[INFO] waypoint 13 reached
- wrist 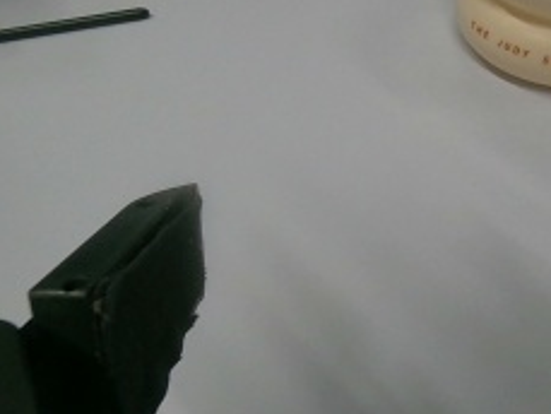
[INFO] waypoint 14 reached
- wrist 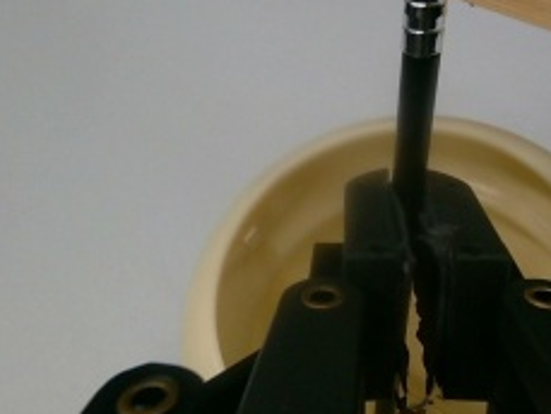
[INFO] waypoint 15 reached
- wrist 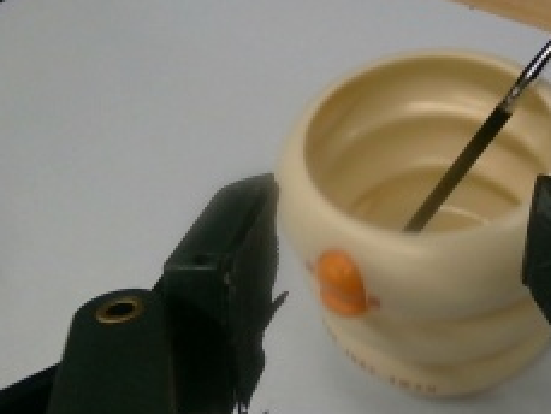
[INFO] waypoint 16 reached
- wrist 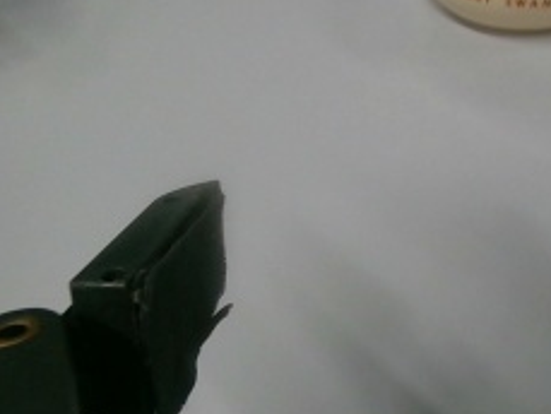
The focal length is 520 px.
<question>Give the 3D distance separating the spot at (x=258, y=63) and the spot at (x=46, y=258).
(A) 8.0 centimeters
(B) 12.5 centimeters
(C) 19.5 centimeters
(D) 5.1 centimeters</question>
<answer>B</answer>
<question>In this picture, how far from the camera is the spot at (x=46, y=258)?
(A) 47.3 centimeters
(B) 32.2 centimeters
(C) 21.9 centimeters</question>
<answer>C</answer>
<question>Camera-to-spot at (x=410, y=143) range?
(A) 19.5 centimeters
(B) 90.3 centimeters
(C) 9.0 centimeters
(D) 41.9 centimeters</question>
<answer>A</answer>
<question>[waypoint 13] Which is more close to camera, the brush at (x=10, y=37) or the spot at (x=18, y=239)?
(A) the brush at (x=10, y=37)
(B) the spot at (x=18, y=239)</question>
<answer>B</answer>
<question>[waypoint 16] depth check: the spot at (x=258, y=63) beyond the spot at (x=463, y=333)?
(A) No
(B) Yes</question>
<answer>B</answer>
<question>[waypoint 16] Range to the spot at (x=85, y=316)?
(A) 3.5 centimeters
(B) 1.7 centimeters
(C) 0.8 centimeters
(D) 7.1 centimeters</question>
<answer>D</answer>
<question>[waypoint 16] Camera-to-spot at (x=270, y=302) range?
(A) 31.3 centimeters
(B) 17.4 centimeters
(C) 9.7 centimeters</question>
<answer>B</answer>
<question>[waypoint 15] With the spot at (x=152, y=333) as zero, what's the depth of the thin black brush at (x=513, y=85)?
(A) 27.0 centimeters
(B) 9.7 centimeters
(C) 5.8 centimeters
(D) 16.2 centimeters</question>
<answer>B</answer>
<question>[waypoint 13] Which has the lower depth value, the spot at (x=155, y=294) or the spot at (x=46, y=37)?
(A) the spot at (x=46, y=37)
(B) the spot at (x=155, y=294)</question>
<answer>B</answer>
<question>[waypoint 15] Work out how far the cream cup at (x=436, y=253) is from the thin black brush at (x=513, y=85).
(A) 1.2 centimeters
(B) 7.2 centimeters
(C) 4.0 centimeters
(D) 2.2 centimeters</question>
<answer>B</answer>
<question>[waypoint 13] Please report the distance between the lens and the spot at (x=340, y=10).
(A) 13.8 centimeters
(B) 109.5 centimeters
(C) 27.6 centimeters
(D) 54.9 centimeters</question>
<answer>C</answer>
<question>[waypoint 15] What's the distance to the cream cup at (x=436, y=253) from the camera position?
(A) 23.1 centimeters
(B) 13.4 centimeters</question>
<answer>B</answer>
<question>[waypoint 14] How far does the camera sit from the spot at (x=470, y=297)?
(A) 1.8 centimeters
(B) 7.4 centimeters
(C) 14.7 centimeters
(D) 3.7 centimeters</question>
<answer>B</answer>
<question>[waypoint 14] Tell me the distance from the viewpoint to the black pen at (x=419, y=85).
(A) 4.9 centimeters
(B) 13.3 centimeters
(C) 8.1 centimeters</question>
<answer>C</answer>
